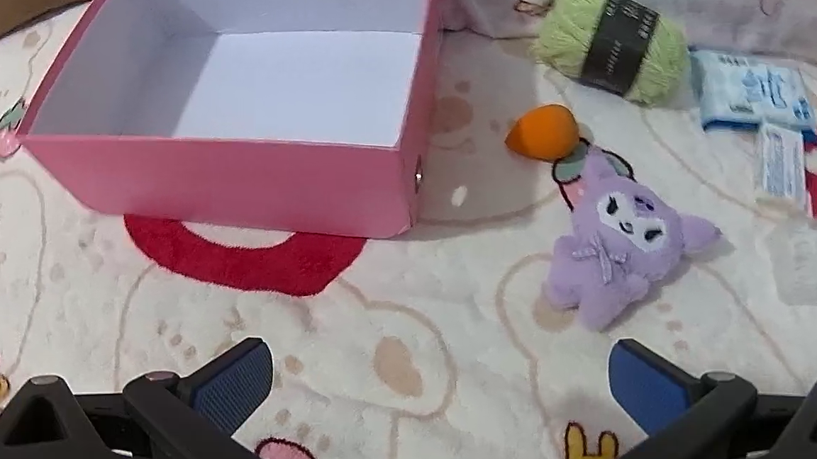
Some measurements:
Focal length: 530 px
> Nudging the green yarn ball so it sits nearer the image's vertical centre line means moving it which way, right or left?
left
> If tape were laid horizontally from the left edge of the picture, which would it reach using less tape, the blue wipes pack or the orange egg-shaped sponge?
the orange egg-shaped sponge
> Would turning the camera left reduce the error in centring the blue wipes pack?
no
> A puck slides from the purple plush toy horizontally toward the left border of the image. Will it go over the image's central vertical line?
yes
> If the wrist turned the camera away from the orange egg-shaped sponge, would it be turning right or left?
left
